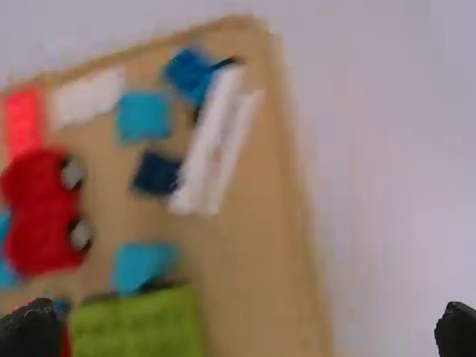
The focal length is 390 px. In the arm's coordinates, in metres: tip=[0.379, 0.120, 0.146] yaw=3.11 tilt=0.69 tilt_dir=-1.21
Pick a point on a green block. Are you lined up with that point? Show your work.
Green block: pixel (143, 334)
Where the gripper would land if lowered straight down: (327, 277)
Gap right in the picture ≈ -0.120 m
Gap up in the picture ≈ -0.039 m
Picture right, in the arm's axes = (cos(yaw), sin(yaw)) = (cos(3.11), sin(3.11)) = (-1.000, 0.032)
Picture up, in the arm's axes = (-sin(yaw), cos(yaw)) = (-0.032, -1.000)
Move = gap right × picture right + gap up × picture up = -0.120 × (-1.000, 0.032) + (-0.039) × (-0.032, -1.000) = (0.121, 0.035) m
Target = tip + move = (0.379, 0.120) + (0.121, 0.035) = (0.500, 0.155) m
Length of the move = √(0.121² + 0.035²) = 0.126 m
Lined up (within 0.02 m)? 0.126 ≥ 0.02, so no
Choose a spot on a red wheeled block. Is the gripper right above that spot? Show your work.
Red wheeled block: pixel (42, 219)
Where the gripper would land if lowered straight down: (327, 277)
Gap right in the picture ≈ -0.205 m
Gap up in the picture ≈ 0.041 m
Picture right, in the arm's axes = (cos(yaw), sin(yaw)) = (cos(3.11), sin(3.11)) = (-1.000, 0.032)
Picture up, in the arm's axes = (-sin(yaw), cos(yaw)) = (-0.032, -1.000)
Move = gap right × picture right + gap up × picture up = -0.205 × (-1.000, 0.032) + 0.041 × (-0.032, -1.000) = (0.204, -0.048) m
Target = tip + move = (0.379, 0.120) + (0.204, -0.048) = (0.583, 0.072) m
Length of the move = √(0.204² + (-0.048)²) = 0.210 m
Lined up (within 0.02 m)? 0.210 ≥ 0.02, so no
